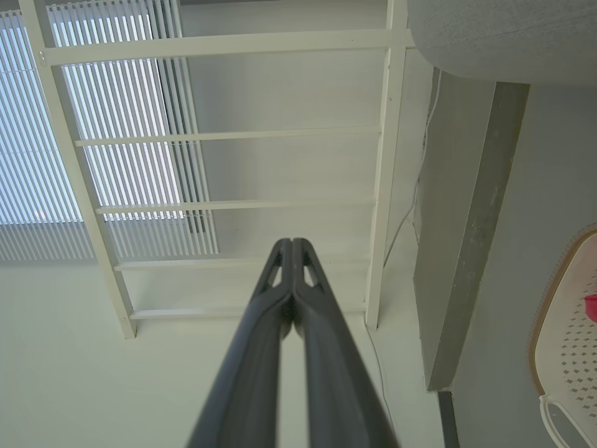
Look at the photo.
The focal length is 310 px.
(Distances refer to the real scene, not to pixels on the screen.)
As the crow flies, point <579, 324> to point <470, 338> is 501 millimetres.
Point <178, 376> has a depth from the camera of 1026 millimetres.
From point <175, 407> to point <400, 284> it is 883 millimetres.
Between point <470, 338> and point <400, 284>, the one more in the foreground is point <470, 338>.
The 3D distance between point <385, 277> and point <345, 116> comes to 589 millimetres.
